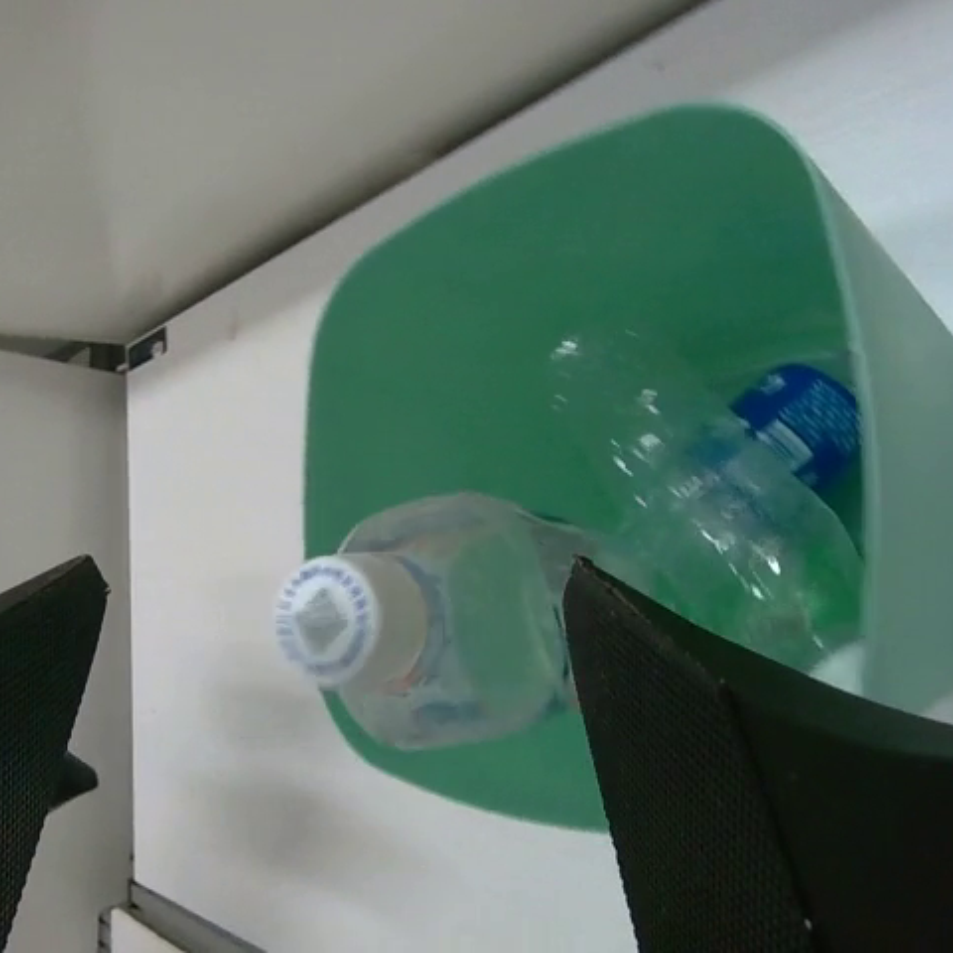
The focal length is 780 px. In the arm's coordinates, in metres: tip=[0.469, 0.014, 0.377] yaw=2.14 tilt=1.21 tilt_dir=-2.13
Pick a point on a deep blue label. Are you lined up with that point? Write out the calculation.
Deep blue label: pixel (801, 408)
Going straight down, the gripper lands at: (891, 582)
Offset right in the picture ≈ -0.014 m
Offset up in the picture ≈ 0.080 m
Picture right, in the arm's axes = (cos(yaw), sin(yaw)) = (cos(2.14), sin(2.14)) = (-0.539, 0.842)
Picture up, in the arm's axes = (-sin(yaw), cos(yaw)) = (-0.842, -0.539)
Move = offset right × picture right + offset up × picture up = -0.014 × (-0.539, 0.842) + 0.080 × (-0.842, -0.539) = (-0.060, -0.055) m
Goal = tip + move = (0.469, 0.014) + (-0.060, -0.055) = (0.409, -0.041) m
Distance to move = √((-0.060)² + (-0.055)²) = 0.081 m
Lined up (within 0.02 m)? 0.081 ≥ 0.02, so no
